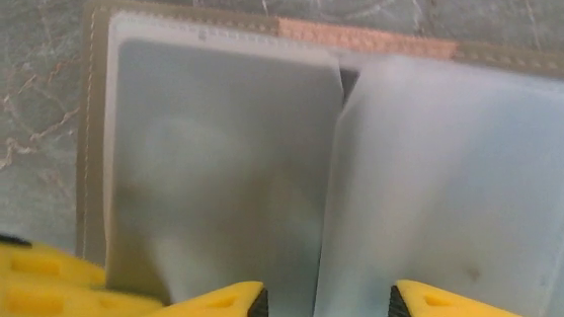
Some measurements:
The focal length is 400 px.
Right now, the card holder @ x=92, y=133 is 3.6 inches from the gripper tips.
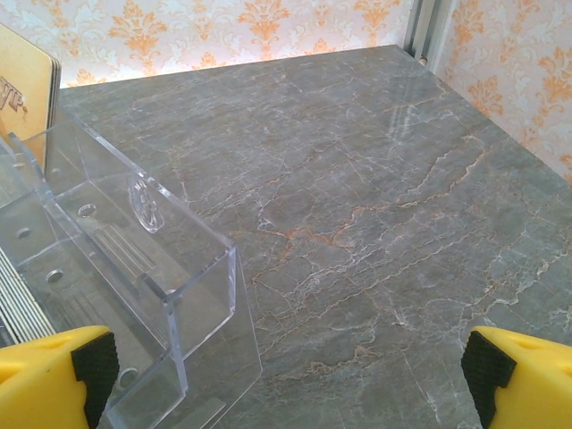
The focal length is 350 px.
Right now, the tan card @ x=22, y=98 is 6.0 inches from the gripper tips.
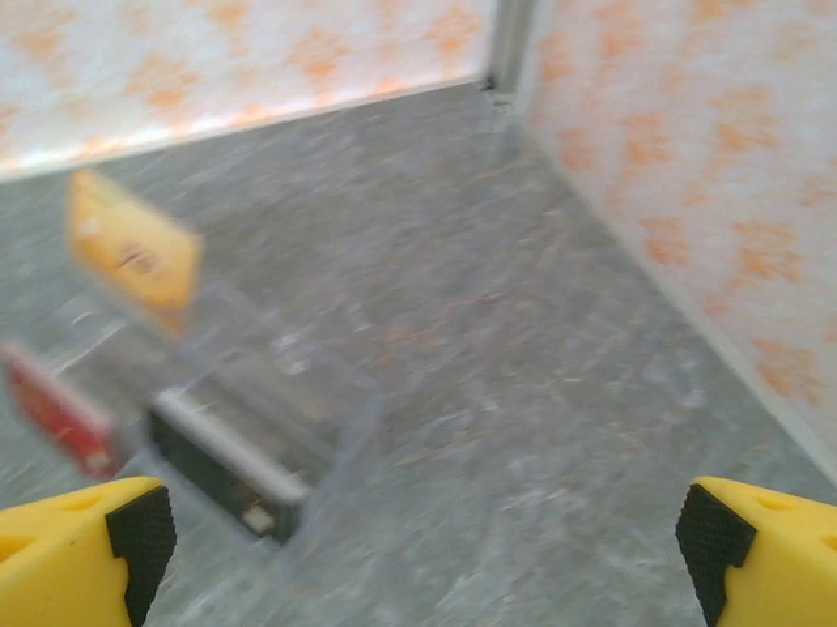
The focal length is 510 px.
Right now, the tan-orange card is 8.9 inches from the gripper tips.
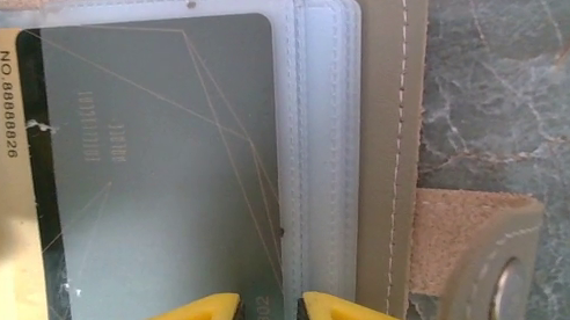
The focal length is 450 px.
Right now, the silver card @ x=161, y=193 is 1.3 inches from the gripper tips.
